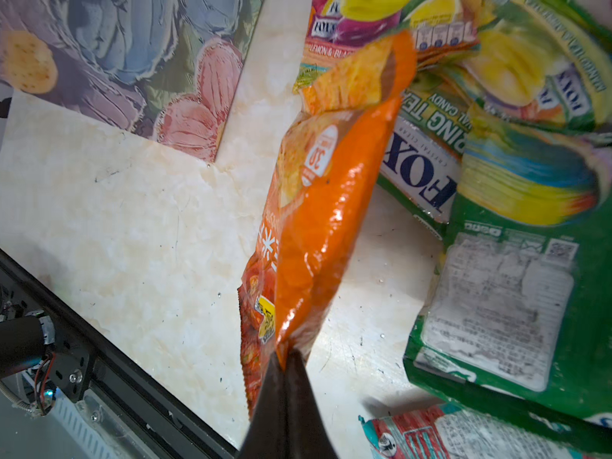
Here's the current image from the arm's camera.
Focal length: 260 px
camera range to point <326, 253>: 0.071 m
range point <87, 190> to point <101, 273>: 0.107 m
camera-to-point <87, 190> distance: 0.320 m
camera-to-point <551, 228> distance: 0.140 m
